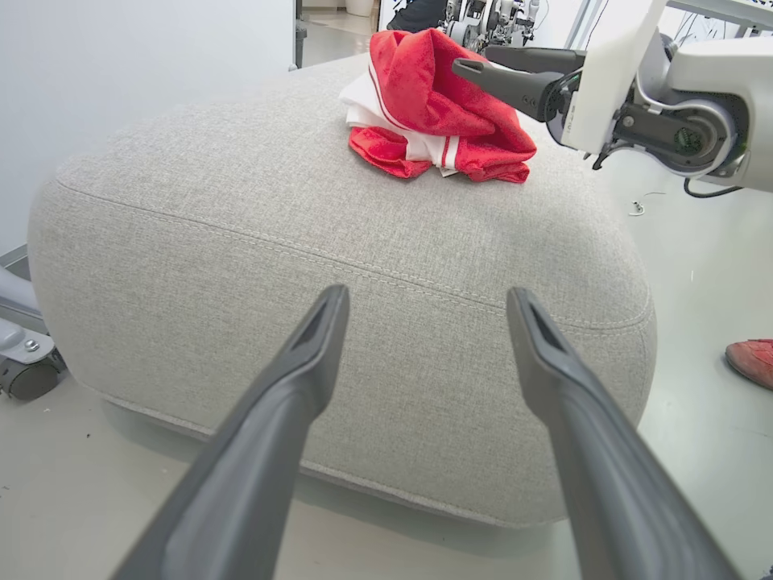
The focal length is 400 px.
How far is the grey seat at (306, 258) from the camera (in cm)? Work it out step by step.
Actual size: about 49.5 cm
Opposite edges: (55, 174), (653, 374)
Size in pixels = sqrt((653 - 55)^2 + (374 - 174)^2) = 631 px
Distance = focal length * actual size / size in pixels = 400 * 49.5 / 631 = 31.4 cm
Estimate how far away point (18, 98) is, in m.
0.520
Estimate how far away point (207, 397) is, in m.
0.336
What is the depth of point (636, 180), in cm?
160.9
